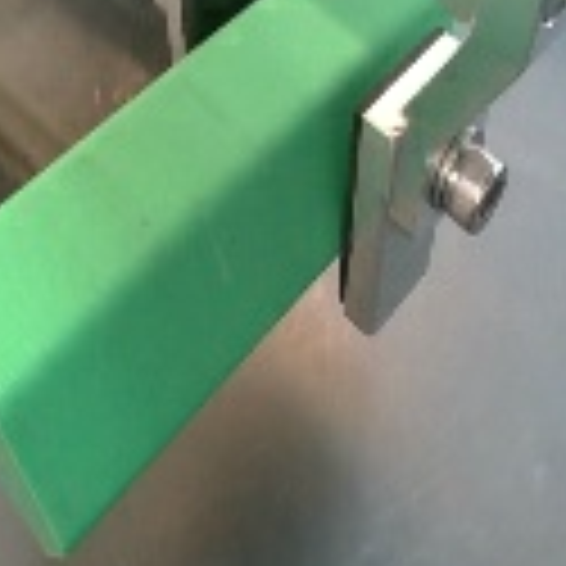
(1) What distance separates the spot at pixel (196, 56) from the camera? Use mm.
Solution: ~125 mm
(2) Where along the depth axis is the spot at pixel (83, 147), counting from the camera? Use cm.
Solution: ~11.4 cm
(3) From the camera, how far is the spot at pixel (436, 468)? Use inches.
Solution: ~6.9 in
